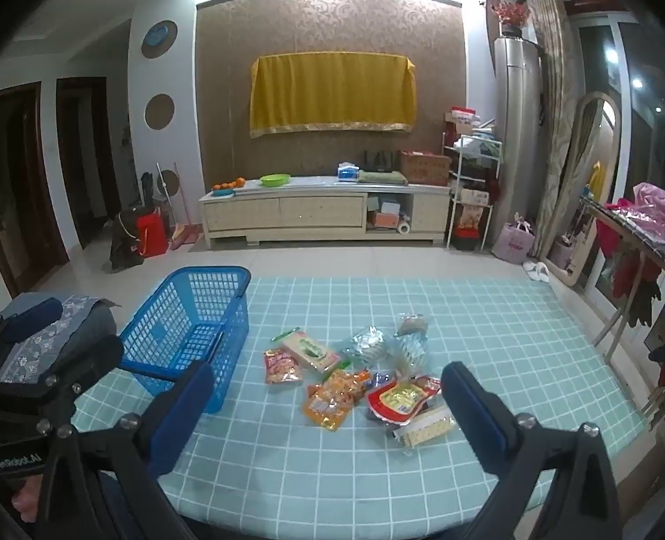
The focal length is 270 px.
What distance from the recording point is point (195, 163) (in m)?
1.662

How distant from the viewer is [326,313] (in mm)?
526

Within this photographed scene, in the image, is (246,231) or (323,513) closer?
(323,513)

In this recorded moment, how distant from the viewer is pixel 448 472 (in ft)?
0.819

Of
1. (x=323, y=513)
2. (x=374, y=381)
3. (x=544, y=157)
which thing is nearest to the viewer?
(x=323, y=513)

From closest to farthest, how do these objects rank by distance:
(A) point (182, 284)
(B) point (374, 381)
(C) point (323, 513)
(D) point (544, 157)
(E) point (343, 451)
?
(C) point (323, 513), (E) point (343, 451), (B) point (374, 381), (A) point (182, 284), (D) point (544, 157)

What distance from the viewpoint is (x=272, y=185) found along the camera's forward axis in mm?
1524

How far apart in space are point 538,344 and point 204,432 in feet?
2.070

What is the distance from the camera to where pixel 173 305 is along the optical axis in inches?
16.83

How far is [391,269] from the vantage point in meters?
1.428

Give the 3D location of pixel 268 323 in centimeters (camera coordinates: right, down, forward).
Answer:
(-12.1, 10.0, 49.8)

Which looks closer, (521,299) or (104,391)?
(104,391)

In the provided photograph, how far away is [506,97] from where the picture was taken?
1.220m

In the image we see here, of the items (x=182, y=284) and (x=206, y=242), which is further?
(x=206, y=242)

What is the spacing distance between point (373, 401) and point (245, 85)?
74.94 inches

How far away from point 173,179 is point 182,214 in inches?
11.30

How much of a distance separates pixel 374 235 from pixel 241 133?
1128 mm

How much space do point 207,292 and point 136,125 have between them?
77.17 inches

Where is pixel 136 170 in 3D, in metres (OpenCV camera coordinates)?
(-1.507, -0.796, 1.618)

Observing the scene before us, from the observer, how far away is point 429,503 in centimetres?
21.6

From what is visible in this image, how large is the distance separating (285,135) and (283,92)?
0.984 ft

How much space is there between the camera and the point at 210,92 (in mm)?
1440

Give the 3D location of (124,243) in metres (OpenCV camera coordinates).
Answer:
(-1.380, -0.196, 1.422)
